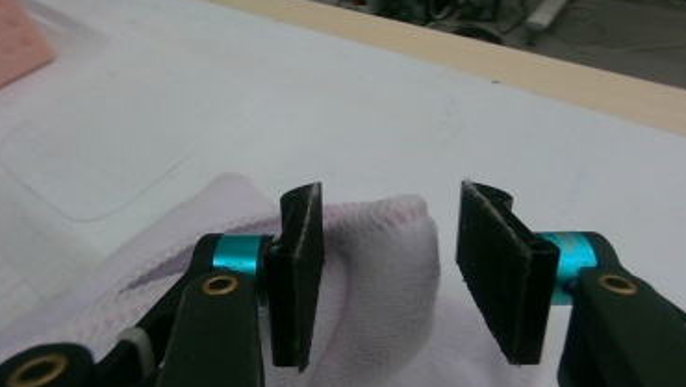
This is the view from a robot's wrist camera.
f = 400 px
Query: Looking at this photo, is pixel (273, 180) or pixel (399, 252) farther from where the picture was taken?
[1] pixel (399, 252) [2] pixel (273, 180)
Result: [2] pixel (273, 180)
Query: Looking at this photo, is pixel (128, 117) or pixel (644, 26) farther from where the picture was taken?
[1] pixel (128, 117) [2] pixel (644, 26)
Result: [2] pixel (644, 26)
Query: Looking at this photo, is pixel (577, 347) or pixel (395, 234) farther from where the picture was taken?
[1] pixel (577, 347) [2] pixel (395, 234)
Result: [2] pixel (395, 234)
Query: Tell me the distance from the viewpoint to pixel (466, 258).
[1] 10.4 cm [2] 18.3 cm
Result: [1] 10.4 cm
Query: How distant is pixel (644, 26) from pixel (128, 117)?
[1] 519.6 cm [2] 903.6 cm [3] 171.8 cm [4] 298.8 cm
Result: [3] 171.8 cm
